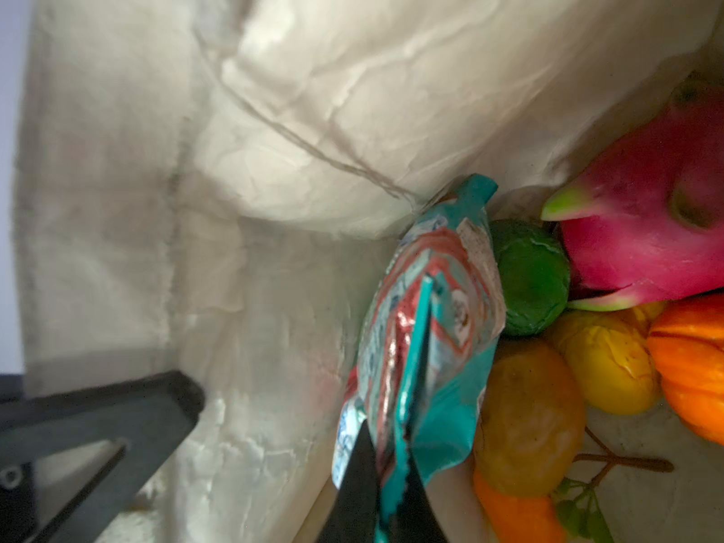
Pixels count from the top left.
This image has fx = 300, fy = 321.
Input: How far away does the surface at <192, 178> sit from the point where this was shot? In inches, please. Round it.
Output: 3
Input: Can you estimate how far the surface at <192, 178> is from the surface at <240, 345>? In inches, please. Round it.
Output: 2
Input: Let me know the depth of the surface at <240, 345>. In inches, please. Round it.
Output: 4
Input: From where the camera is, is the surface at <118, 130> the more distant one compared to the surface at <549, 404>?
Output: no
